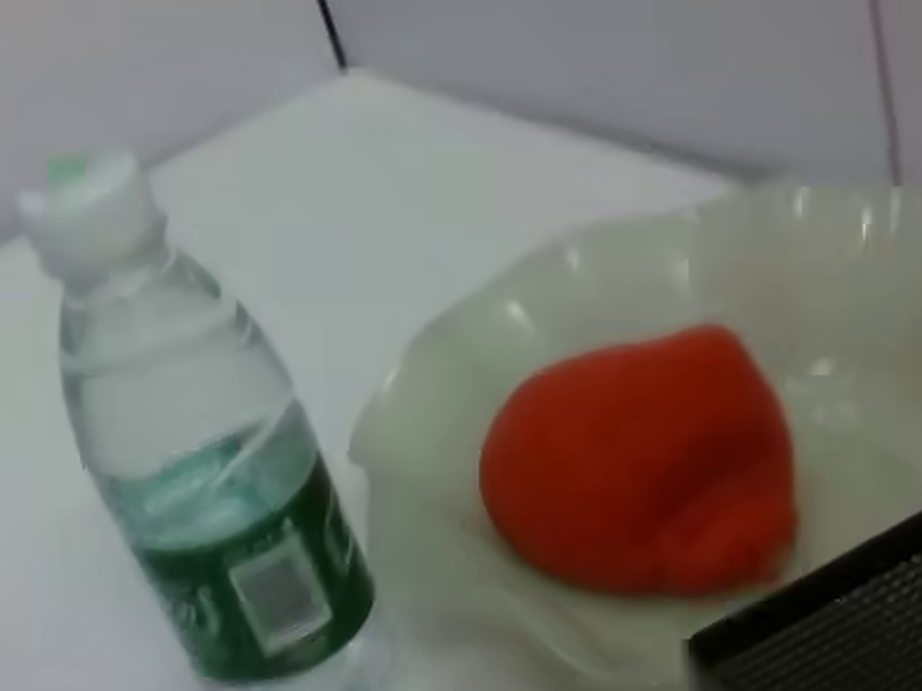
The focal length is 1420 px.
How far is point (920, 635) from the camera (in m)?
0.271
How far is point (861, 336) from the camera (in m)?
0.456
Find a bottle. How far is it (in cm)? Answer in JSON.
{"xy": [218, 482], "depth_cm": 36.4}
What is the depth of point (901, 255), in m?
0.444
